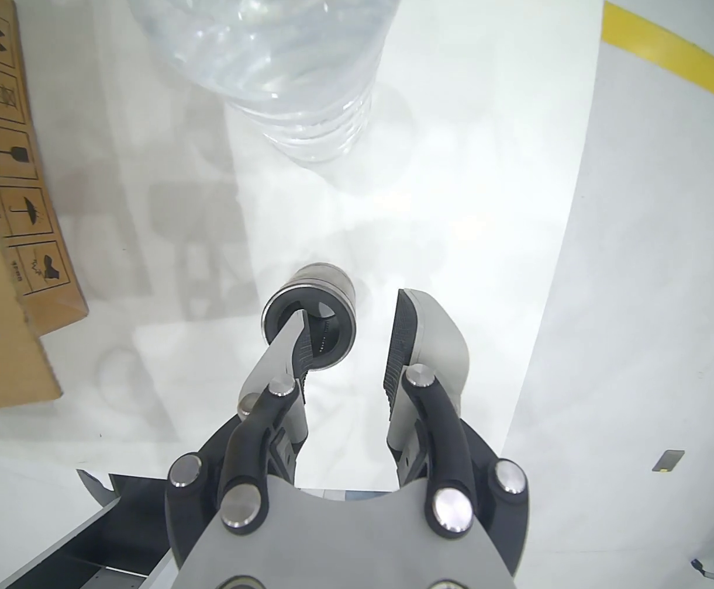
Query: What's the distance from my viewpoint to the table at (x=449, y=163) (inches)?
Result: 8 in
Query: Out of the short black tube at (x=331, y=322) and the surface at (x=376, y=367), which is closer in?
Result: the short black tube at (x=331, y=322)
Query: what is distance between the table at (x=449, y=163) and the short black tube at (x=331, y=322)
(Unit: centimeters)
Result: 15 cm
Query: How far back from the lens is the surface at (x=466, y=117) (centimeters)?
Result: 19 cm
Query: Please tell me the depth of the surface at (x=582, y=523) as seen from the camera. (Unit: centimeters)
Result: 107 cm
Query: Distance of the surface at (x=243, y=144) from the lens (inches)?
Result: 7 in
